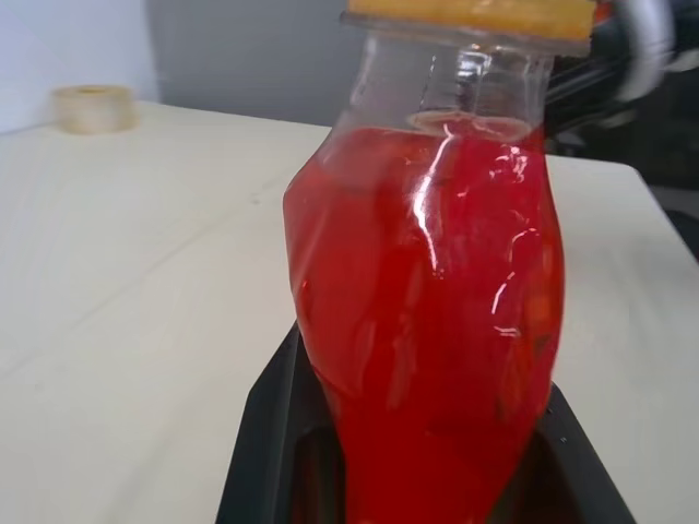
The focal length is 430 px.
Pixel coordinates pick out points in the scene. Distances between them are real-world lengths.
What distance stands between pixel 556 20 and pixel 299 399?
61 mm

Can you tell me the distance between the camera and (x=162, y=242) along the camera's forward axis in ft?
1.128

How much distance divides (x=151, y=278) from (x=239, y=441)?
0.899 ft

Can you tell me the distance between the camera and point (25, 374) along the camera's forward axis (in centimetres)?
22.6

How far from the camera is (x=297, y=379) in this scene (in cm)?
6.3

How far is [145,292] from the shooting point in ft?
0.948

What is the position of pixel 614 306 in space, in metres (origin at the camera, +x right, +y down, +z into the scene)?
(0.182, 0.029, 0.294)

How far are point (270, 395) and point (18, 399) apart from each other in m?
0.220

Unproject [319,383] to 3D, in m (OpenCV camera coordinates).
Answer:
(-0.004, 0.018, 0.064)

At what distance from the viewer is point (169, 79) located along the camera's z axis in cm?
75.7

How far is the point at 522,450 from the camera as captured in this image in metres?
0.061

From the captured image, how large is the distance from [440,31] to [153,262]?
12.11 inches

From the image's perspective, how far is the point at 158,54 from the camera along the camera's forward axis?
0.742m

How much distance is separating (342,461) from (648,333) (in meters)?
0.281

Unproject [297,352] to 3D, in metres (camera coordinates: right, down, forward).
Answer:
(-0.008, 0.014, 0.067)

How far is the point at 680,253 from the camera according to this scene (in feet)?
1.172

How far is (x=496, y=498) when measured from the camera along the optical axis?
62mm
